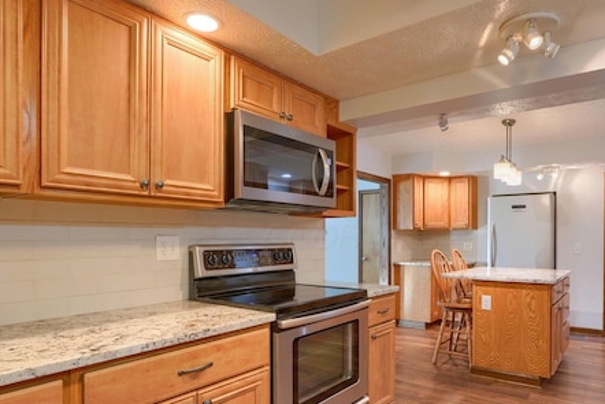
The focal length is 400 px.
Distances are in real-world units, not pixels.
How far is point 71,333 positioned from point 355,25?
1692mm

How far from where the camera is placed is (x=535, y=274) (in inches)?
126

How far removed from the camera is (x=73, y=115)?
1.53m

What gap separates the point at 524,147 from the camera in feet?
14.8

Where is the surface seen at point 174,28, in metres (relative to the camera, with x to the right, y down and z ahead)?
(-0.53, -0.73, 1.85)

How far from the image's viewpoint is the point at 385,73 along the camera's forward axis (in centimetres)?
222

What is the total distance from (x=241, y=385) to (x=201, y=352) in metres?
0.25

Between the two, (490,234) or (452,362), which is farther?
(490,234)

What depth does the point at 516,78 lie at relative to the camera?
6.49ft

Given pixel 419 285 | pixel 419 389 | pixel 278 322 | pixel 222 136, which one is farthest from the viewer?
pixel 419 285

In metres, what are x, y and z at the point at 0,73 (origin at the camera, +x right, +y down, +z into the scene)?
(-0.90, -0.38, 1.38)

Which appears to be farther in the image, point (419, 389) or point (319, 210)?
point (419, 389)

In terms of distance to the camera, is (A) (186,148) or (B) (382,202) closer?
(A) (186,148)

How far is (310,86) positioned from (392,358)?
179 centimetres

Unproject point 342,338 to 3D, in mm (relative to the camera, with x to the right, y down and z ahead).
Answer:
(218, 727, 2051)

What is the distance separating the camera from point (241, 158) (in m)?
1.96

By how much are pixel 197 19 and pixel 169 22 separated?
5.1 inches

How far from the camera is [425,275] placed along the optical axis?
500 centimetres

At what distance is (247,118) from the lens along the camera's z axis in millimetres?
2009

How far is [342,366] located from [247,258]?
80 centimetres

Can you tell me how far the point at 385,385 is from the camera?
95.2 inches

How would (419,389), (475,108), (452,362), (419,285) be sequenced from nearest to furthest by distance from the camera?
(475,108) → (419,389) → (452,362) → (419,285)

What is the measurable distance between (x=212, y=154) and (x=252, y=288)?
799 mm
